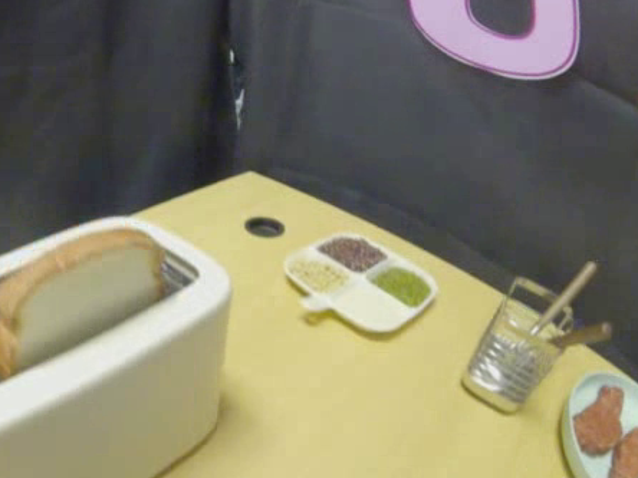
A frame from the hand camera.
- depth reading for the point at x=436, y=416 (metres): 0.42
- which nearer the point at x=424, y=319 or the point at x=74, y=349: point at x=74, y=349
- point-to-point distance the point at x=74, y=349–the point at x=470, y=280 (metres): 0.55
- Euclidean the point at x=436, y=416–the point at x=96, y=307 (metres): 0.34
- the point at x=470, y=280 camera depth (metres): 0.64
